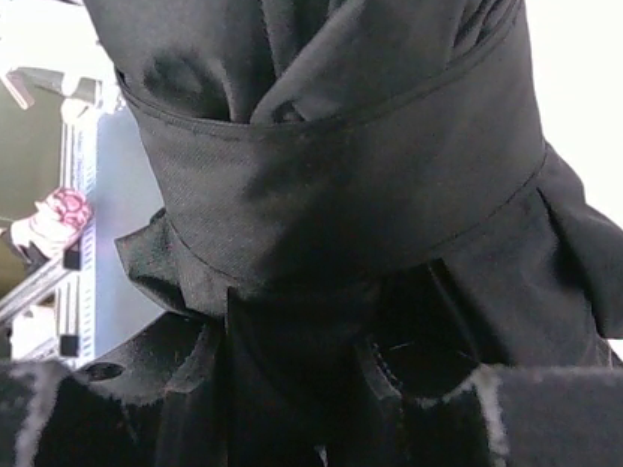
How far does the camera sit from the fabric seen at (333,130)? 0.082 meters
How far does the camera sit from the spot at pixel (530,380)? 0.038 meters
How far does the camera sit from the spot at pixel (195,105)? 0.085 meters
How far does the camera sit from the spot at pixel (610,32)? 0.384 meters
How far does the camera sit from the spot at pixel (352,129)? 0.082 meters
How far does the camera sit from the spot at pixel (183,120)? 0.085 meters
From this vantage point, how far off is the spot at pixel (304,240)? 0.095 meters
Please estimate how far the spot at pixel (102,234) lies from the fabric seen at (333,130). 0.827 meters
